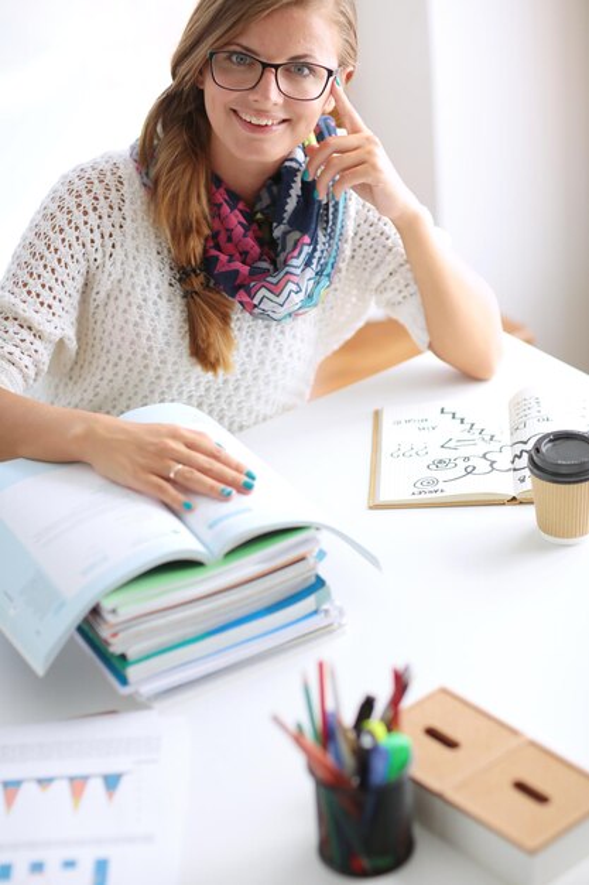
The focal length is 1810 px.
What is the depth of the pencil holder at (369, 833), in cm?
130.5
